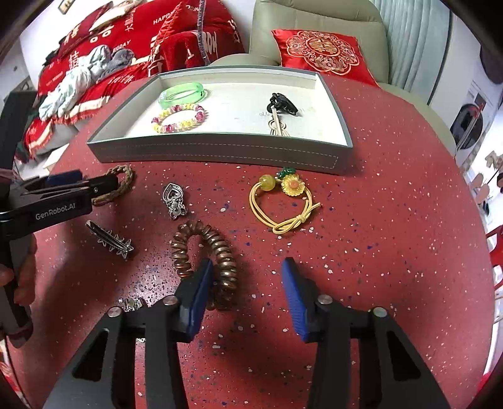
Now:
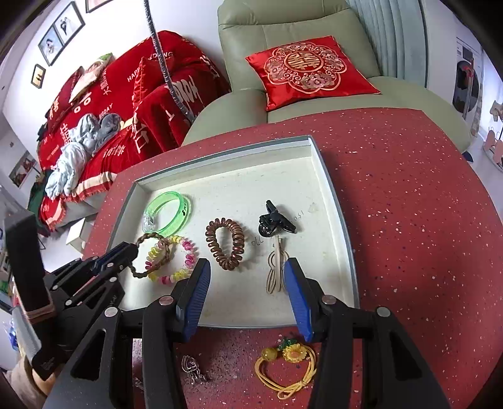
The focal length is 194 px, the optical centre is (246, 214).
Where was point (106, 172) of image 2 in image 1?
[107, 96]
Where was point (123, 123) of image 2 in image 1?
[134, 59]
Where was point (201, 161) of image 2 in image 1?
[222, 69]
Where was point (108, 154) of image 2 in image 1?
[114, 81]
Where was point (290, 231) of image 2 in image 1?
[291, 113]
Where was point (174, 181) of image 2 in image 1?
[193, 81]
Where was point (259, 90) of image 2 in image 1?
[273, 60]
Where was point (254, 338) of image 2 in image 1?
[249, 174]
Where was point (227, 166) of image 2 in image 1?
[245, 77]
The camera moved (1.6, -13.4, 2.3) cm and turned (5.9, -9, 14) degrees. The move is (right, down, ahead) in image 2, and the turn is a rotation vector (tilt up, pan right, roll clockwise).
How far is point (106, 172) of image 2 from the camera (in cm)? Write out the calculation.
Match in image 1: (107, 96)
Lens distortion: too large to triangulate
Depth ≈ 81.5 cm
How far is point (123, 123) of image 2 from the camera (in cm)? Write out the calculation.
Match in image 1: (134, 59)
Lens distortion: too large to triangulate
Depth ≈ 106.7 cm
